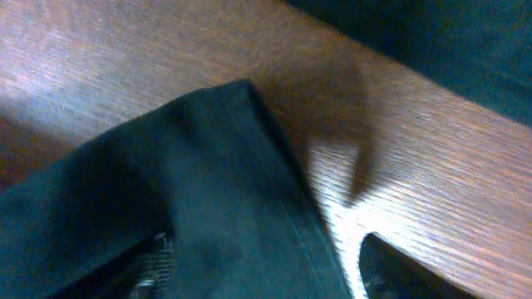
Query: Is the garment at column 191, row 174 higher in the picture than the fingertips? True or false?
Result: True
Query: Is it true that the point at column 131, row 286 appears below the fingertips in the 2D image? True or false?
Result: True
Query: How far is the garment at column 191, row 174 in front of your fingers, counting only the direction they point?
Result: 1.9 cm
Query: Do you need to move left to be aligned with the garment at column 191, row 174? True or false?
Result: True
